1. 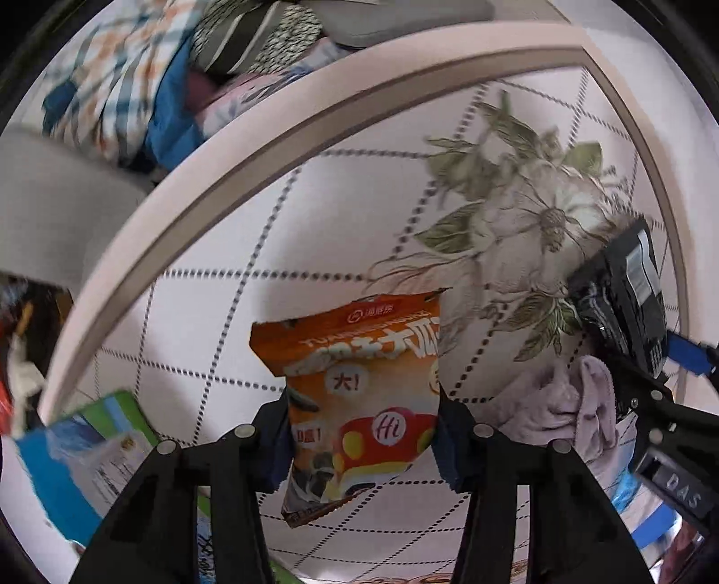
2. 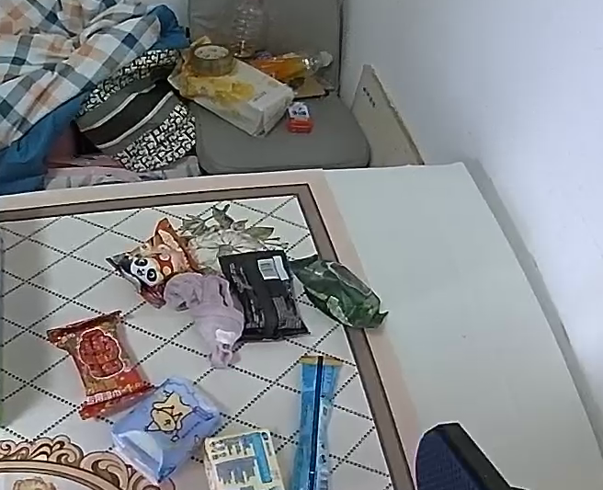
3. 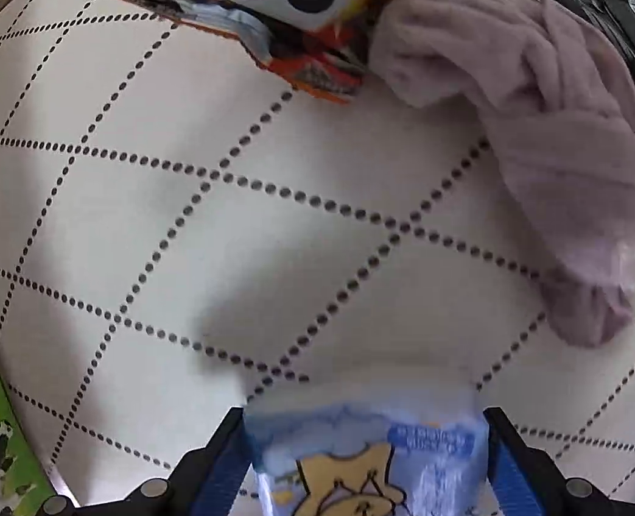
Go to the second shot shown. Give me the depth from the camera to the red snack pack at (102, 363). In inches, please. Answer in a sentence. The red snack pack at (102, 363) lies at roughly 21.1 inches from the camera.
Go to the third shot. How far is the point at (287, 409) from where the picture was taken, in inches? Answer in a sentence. Measured from the camera, the point at (287, 409) is 3.4 inches away.
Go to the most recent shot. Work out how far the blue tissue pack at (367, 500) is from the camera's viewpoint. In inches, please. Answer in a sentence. Measured from the camera, the blue tissue pack at (367, 500) is 3.1 inches away.
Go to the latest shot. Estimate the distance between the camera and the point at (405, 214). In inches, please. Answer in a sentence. By my estimate, the point at (405, 214) is 3.7 inches from the camera.
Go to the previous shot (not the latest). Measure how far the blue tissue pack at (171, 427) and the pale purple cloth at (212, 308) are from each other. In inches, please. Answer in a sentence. The blue tissue pack at (171, 427) and the pale purple cloth at (212, 308) sit about 5.4 inches from each other.
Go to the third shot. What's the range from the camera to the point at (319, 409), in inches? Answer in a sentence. The camera depth at the point at (319, 409) is 3.4 inches.
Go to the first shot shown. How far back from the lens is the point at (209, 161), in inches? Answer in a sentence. The camera depth at the point at (209, 161) is 3.8 inches.
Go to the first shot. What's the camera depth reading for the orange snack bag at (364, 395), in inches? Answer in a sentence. The z-distance from the camera to the orange snack bag at (364, 395) is 3.2 inches.
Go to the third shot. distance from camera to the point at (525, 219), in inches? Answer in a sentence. In camera coordinates, the point at (525, 219) has a depth of 3.6 inches.
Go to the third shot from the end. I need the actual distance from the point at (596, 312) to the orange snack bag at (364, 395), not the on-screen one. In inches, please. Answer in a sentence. A straight line from the point at (596, 312) to the orange snack bag at (364, 395) would be 3.8 inches long.
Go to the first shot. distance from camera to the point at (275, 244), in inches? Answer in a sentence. The camera sees the point at (275, 244) at a depth of 4.0 inches.
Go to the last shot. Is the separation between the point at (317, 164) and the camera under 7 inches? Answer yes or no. yes
